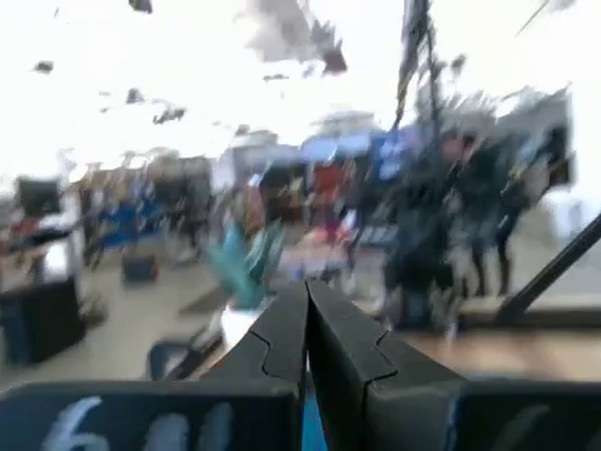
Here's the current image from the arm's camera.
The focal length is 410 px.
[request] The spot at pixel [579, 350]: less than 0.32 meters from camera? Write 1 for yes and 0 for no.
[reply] 0
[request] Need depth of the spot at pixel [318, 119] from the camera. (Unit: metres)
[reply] 4.22
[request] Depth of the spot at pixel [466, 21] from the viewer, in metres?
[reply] 3.78
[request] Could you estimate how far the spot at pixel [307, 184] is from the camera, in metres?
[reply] 4.33
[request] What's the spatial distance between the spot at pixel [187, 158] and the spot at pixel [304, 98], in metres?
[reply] 1.49
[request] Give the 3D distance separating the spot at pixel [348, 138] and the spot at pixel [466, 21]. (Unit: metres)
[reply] 1.46
